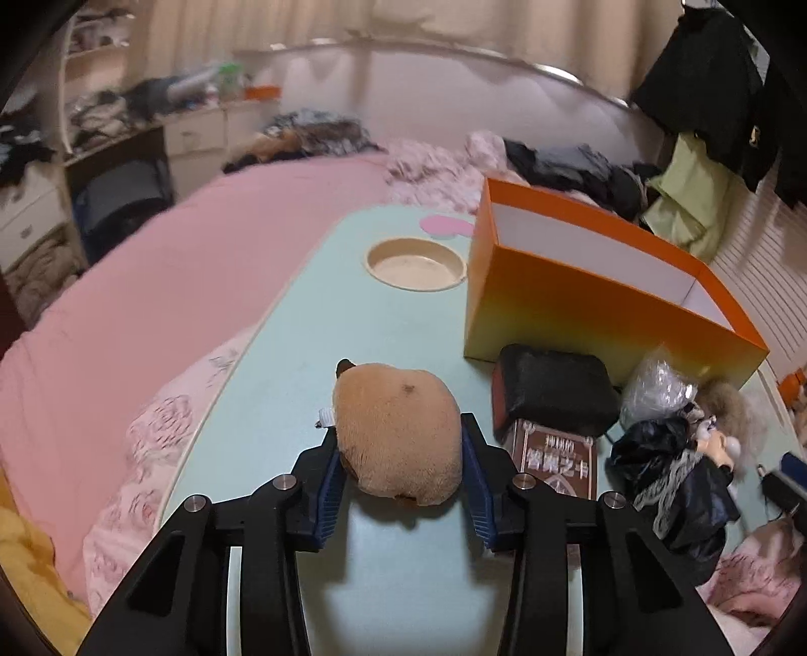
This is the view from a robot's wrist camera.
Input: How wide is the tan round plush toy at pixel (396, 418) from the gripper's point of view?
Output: 41 millimeters.
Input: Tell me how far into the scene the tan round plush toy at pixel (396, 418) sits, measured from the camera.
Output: 97 millimeters.
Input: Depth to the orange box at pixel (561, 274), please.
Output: 115 millimeters.
